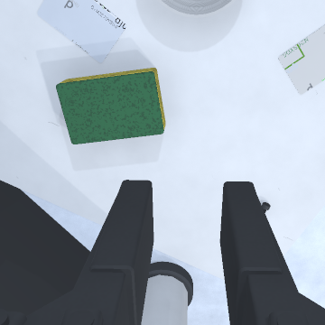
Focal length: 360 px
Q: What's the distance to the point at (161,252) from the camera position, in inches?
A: The point at (161,252) sits about 20.8 inches away.
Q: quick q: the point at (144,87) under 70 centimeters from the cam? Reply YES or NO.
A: YES
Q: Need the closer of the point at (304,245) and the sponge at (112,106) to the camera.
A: The sponge at (112,106) sits closer.
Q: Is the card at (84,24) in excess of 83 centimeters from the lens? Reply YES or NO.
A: NO
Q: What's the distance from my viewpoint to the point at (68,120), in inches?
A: 16.7 inches, roughly.
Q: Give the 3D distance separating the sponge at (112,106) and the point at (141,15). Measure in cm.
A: Just about 10.5 centimeters.
